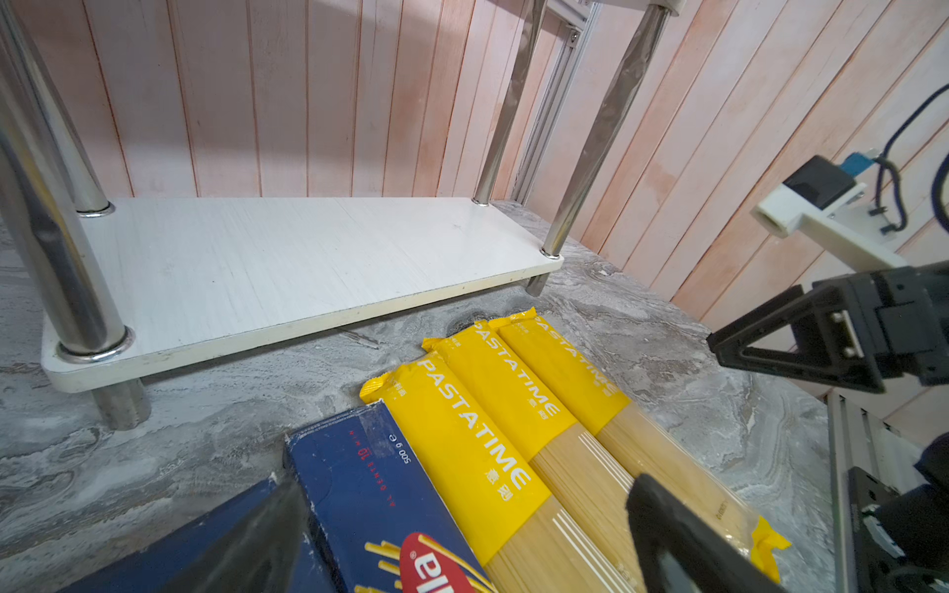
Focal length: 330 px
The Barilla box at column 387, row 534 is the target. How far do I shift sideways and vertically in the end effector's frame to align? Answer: 1.7 in left; 3.9 in down.
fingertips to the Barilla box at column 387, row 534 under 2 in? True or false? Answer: False.
